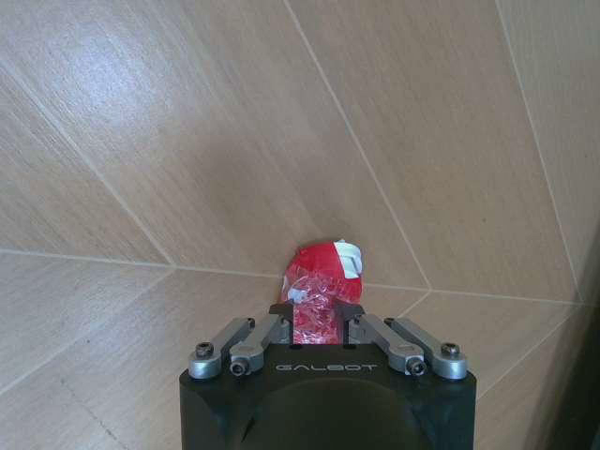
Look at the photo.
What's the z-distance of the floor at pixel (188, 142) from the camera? 21.6 cm
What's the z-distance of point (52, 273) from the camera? 20.8 cm
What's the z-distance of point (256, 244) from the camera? 24.5 cm
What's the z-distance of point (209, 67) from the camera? 21.0 cm
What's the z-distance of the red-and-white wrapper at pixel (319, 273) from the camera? 23.5 cm
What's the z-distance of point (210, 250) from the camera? 23.6 cm
